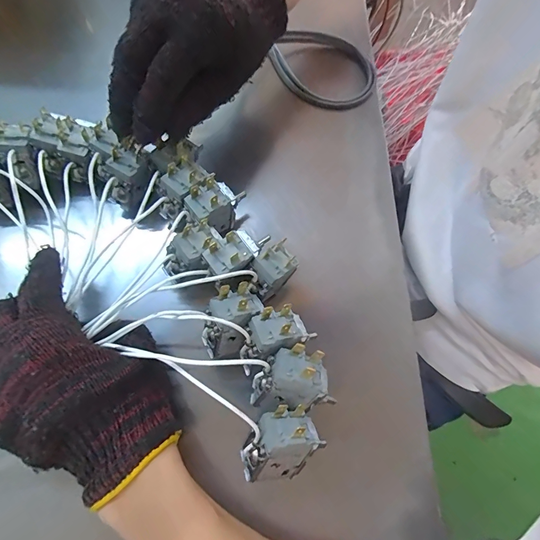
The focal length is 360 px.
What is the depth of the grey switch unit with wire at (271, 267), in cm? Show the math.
Opposite edges: (294, 256), (258, 296)
Actual size ≈ 3.9 cm
Size in the image = √((294 − 258)² + (296 − 256)²) = 54 px
Distance from the camera = focal length × actual size / size in the image = 360 × 3.9 / 54 = 26.0 cm
